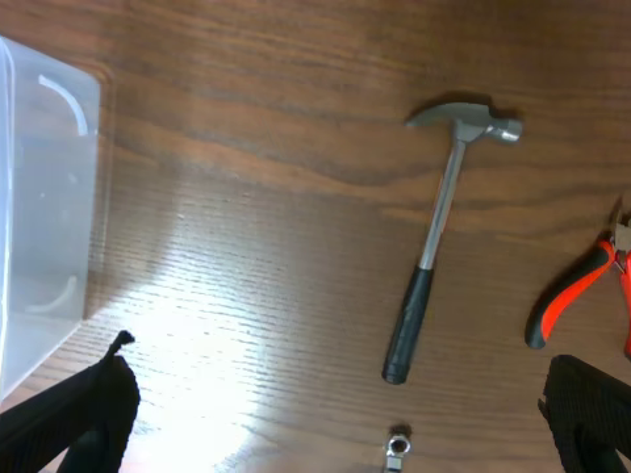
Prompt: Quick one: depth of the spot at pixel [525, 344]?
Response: about 28.2 cm

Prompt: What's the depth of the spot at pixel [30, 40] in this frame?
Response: about 25.0 cm

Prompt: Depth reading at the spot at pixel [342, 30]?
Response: about 24.4 cm

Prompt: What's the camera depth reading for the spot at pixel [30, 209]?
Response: about 19.5 cm

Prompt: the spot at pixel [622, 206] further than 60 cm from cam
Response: no

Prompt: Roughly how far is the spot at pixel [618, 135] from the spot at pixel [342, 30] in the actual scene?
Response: about 18.0 cm

